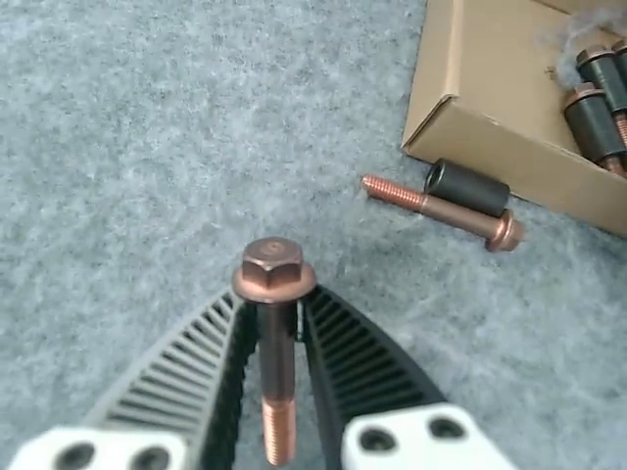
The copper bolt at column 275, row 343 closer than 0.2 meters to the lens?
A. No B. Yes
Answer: B.
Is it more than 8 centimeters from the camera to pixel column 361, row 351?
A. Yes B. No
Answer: A.
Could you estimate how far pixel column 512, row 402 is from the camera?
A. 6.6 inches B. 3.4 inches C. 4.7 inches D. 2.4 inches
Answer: A.
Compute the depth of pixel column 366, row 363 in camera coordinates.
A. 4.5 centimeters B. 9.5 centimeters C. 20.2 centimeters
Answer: B.
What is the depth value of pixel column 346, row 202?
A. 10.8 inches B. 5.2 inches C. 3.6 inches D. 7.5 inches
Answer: D.
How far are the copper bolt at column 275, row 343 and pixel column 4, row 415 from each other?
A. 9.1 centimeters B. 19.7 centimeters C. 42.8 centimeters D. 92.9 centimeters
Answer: A.
